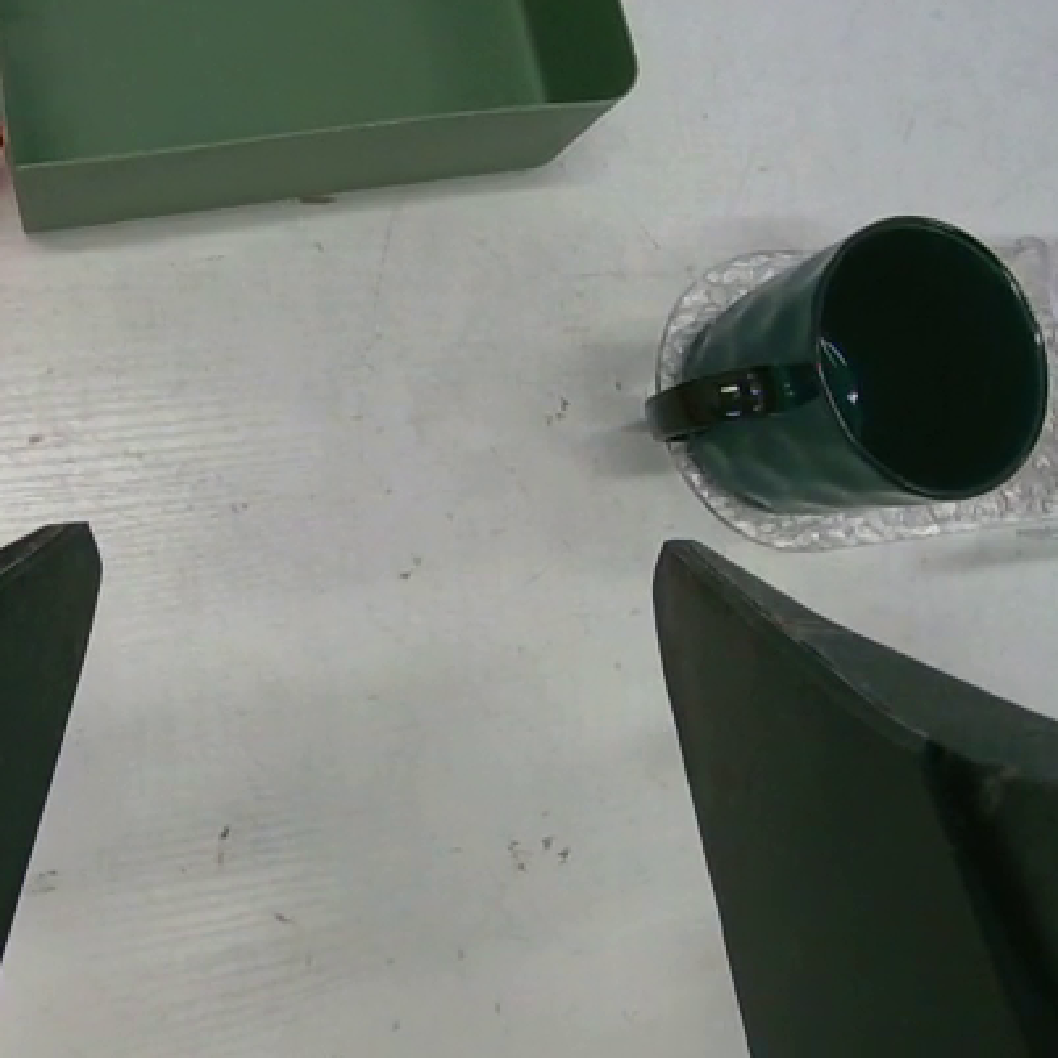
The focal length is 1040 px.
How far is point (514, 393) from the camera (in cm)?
36.7
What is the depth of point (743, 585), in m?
0.12
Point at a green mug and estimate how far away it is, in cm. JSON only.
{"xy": [875, 375], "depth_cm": 38.2}
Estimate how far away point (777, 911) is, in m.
0.10
